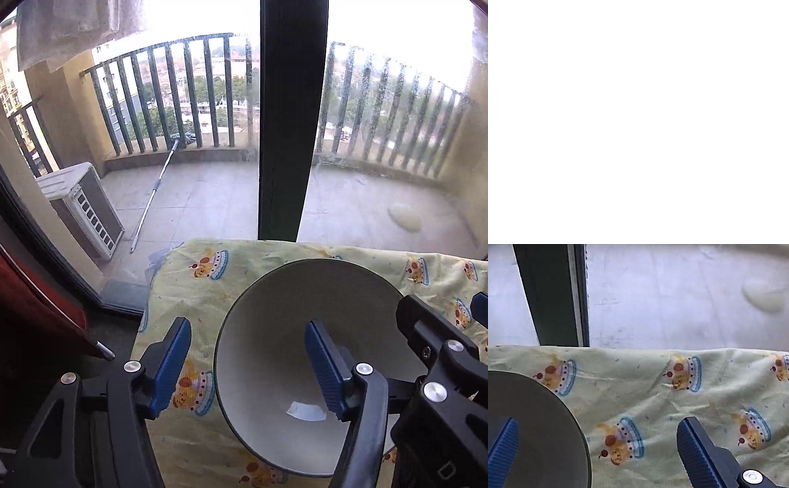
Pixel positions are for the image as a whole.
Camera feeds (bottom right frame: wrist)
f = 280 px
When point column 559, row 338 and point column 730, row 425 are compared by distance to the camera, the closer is point column 730, row 425.
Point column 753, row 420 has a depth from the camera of 23.7 cm.
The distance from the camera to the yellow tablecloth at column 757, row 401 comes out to 24.8 cm.
